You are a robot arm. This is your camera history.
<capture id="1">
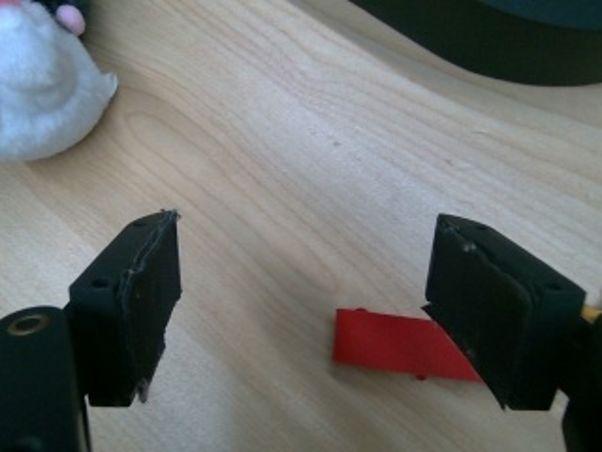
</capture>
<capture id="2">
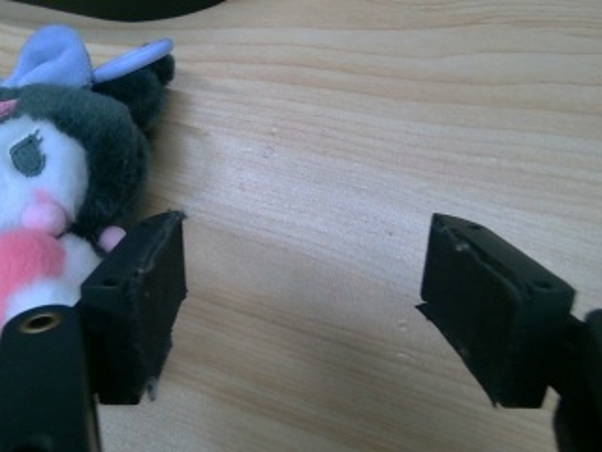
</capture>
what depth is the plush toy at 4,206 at 100 mm.
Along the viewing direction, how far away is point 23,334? 60 mm.
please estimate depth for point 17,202 101 mm.
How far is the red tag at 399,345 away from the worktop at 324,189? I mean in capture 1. 58 mm.
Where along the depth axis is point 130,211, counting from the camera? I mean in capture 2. 126 mm.
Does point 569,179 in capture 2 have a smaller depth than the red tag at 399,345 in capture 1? Nope.
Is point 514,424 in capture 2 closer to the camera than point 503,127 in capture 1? Yep.
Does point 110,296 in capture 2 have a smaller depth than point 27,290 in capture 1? Yep.
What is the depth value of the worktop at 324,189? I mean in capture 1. 148 mm.
